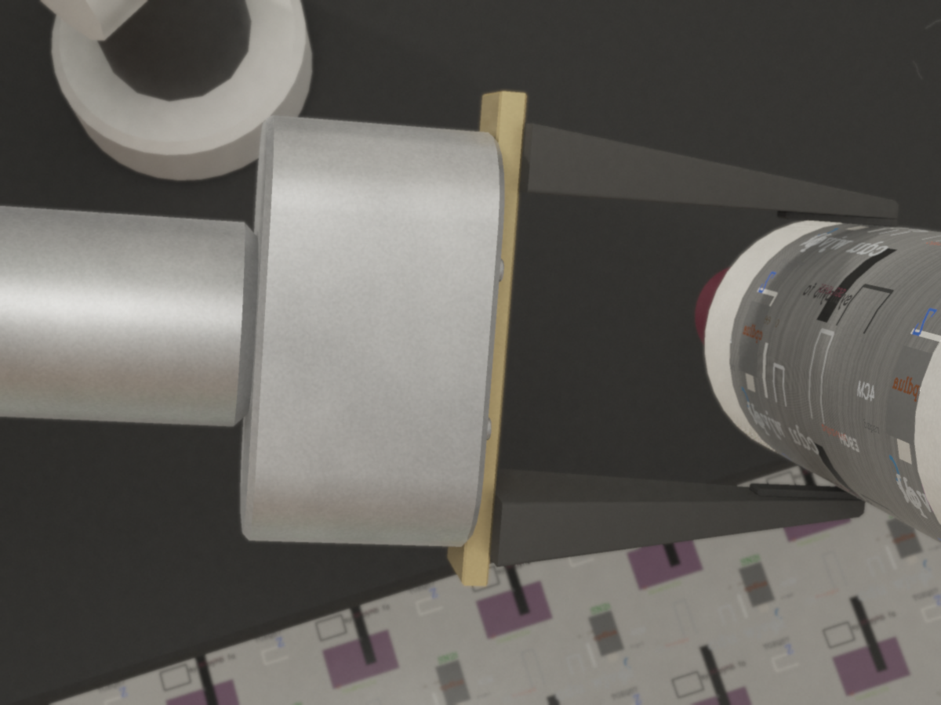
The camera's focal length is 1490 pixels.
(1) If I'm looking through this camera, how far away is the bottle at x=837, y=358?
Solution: approx. 0.305 meters
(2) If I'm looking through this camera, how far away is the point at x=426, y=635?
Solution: approx. 1.441 meters
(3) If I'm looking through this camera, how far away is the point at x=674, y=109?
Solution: approx. 0.641 meters
